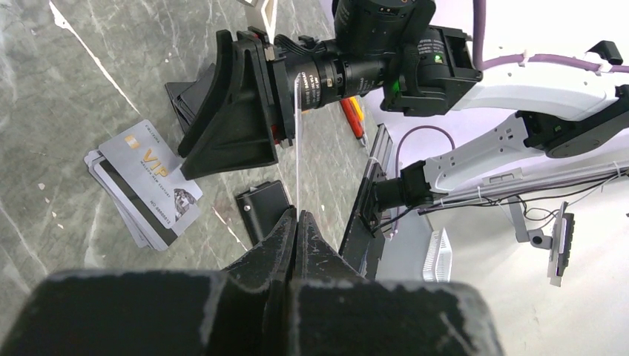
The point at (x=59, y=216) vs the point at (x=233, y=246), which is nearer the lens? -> the point at (x=59, y=216)
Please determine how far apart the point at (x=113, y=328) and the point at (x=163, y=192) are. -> approximately 273mm
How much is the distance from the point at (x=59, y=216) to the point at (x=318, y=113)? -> approximately 443mm
